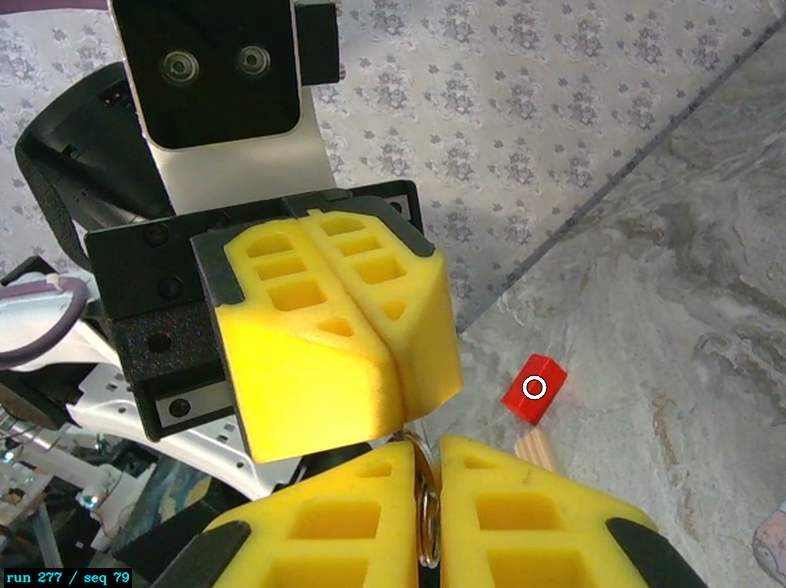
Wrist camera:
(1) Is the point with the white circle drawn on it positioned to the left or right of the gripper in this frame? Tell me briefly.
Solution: Right, as far as I can tell.
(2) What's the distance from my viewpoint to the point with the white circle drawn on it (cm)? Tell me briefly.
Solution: Roughly 49.0 centimeters from the viewpoint.
